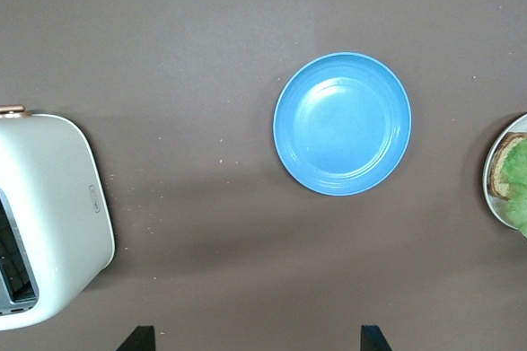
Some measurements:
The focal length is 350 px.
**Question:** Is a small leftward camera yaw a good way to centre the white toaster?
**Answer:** Yes.

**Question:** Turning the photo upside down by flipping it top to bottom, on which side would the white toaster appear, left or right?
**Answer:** Left.

